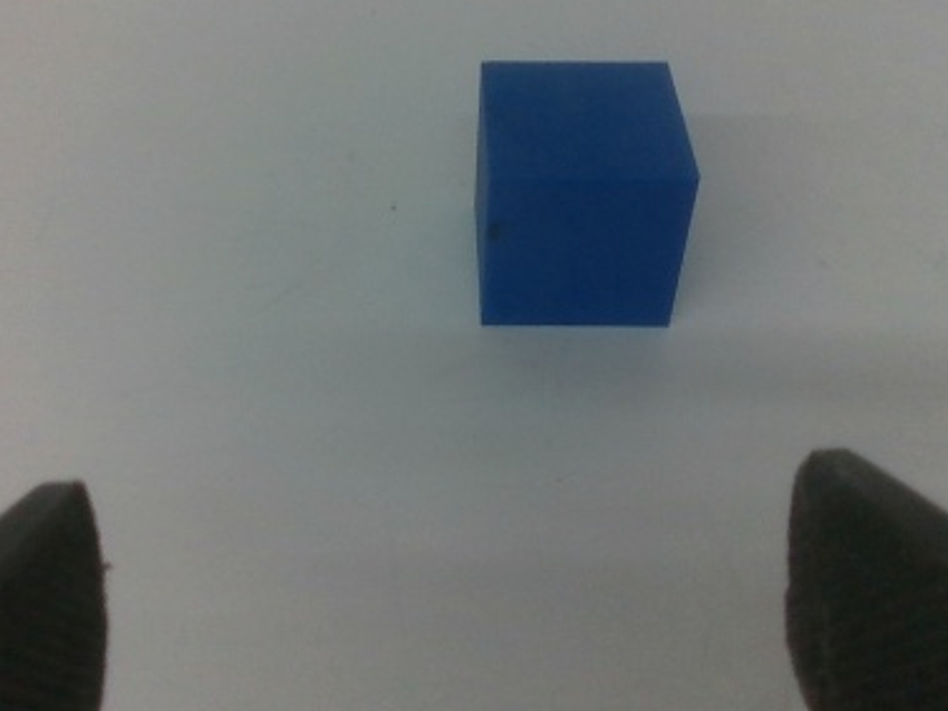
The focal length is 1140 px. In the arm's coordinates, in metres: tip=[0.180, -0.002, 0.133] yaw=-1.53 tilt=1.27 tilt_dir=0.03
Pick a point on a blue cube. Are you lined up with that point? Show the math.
Blue cube: at (583, 195)
Spot straight below the gripper: below the image
Offset right in the image ≈ 0.035 m
Offset up in the image ≈ 0.136 m
Image right, in the arm's axes = (cos(yaw), sin(yaw)) = (cos(-1.53), sin(-1.53)) = (0.041, -0.999)
Image up, in the arm's axes = (-sin(yaw), cos(yaw)) = (0.999, 0.041)
Move = offset right × image right + offset up × image up = 0.035 × (0.041, -0.999) + 0.136 × (0.999, 0.041) = (0.137, -0.029) m
New position = tip + move = (0.180, -0.002) + (0.137, -0.029) = (0.317, -0.031) m
Distance to move = √(0.137² + (-0.029)²) = 0.140 m
Lined up (within 0.02 m)? 0.140 ≥ 0.02, so no
